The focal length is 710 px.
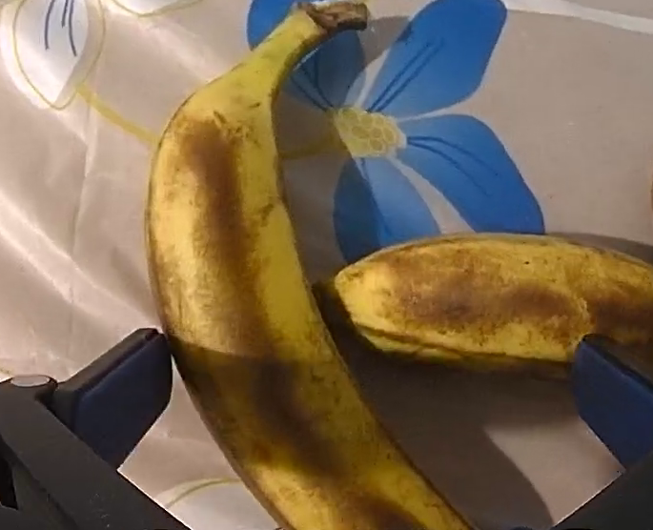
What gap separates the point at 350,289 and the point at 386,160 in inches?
1.76

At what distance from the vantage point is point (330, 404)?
15.2cm

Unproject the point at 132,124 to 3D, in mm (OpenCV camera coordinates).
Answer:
(-53, -37, 185)

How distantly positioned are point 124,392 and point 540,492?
0.115 metres

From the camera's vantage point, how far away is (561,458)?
18.4 cm

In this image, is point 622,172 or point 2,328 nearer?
point 2,328

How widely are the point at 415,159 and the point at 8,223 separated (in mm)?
112

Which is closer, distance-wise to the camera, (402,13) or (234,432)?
(234,432)

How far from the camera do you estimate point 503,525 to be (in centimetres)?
17.9

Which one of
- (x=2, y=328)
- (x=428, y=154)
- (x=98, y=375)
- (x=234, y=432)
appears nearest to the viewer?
(x=98, y=375)

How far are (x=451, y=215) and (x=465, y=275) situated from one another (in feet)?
0.123

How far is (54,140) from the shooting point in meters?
0.182

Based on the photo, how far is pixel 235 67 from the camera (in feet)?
0.571

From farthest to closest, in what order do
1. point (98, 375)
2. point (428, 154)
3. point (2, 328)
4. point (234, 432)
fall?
point (428, 154), point (2, 328), point (234, 432), point (98, 375)

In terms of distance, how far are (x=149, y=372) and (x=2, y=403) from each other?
0.153 ft

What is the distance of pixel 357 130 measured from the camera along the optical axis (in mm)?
193

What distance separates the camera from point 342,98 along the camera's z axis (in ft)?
0.640

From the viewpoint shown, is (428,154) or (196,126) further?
(428,154)

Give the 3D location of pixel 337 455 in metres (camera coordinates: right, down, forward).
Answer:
(0.002, 0.041, 0.149)

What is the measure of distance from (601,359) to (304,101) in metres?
0.106

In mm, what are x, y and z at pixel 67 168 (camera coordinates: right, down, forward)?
(-70, -24, 181)

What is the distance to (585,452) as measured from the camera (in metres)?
0.185

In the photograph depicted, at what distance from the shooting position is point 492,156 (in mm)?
197
